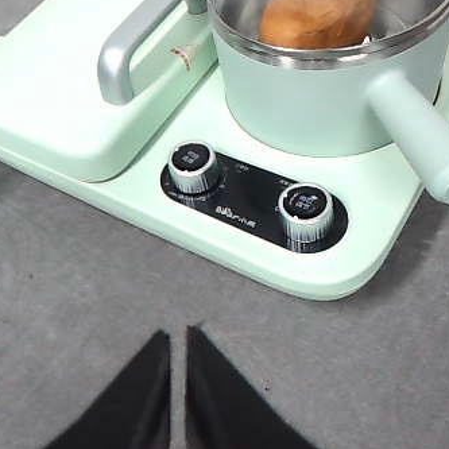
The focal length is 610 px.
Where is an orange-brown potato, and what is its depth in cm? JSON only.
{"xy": [321, 11], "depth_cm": 38.1}
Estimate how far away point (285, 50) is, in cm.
35.4
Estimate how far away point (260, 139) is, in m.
0.431
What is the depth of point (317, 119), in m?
0.384
